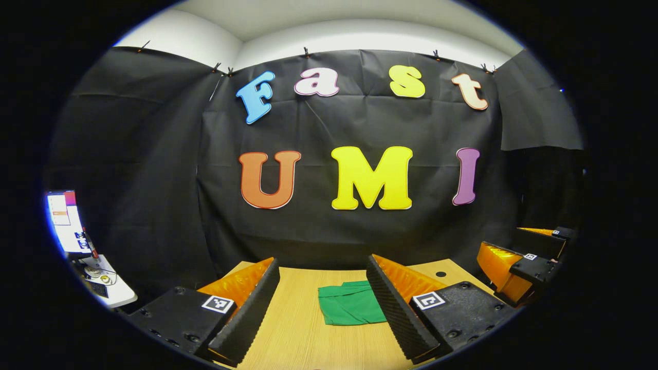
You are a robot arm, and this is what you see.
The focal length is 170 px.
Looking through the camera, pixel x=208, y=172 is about 59 cm away.
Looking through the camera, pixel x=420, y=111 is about 50 cm away.
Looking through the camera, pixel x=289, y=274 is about 52 cm away.
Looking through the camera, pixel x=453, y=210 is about 51 cm away.
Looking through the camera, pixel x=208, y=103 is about 59 cm away.
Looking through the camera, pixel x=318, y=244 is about 58 cm away.
